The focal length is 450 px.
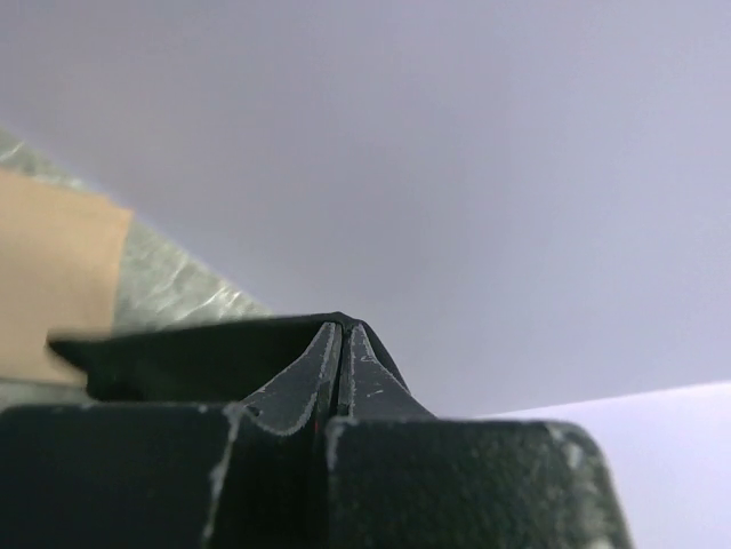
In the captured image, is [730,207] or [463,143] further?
[730,207]

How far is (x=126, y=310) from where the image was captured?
541mm

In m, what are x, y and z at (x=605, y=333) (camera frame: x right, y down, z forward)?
(0.407, 0.094, 0.747)

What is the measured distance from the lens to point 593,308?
692 millimetres

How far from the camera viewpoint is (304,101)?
17.41 inches

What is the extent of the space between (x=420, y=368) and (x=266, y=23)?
687 millimetres

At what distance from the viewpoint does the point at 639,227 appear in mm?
548

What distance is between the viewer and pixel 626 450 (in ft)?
2.903

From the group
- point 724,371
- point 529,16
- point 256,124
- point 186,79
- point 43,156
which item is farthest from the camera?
point 724,371

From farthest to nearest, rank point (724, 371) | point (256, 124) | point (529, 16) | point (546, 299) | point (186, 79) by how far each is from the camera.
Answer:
point (724, 371) > point (546, 299) > point (256, 124) > point (186, 79) > point (529, 16)

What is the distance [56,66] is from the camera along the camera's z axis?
432 millimetres

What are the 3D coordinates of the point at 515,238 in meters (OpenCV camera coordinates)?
(0.197, -0.050, 0.578)

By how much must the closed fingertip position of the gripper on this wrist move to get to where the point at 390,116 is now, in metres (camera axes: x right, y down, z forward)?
(0.032, -0.180, 0.300)

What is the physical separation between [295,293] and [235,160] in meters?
0.262

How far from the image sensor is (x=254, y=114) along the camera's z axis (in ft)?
1.509

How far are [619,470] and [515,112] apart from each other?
0.782m

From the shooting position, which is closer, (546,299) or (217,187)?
(217,187)

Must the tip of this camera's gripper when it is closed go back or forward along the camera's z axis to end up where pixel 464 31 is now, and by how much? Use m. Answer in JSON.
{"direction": "forward", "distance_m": 0.230}

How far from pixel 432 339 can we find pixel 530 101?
471 mm

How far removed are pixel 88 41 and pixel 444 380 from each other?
2.648 feet

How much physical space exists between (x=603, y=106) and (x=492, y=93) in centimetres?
10.9

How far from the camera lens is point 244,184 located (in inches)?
21.18

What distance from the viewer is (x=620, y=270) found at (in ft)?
2.019

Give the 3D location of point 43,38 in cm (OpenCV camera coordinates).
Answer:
(-29.7, -22.1, 41.0)

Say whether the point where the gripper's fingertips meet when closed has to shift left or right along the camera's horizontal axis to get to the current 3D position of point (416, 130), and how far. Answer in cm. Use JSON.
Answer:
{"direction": "right", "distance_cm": 6.0}

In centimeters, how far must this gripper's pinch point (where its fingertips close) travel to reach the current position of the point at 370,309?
59.2

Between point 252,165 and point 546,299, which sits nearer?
point 252,165
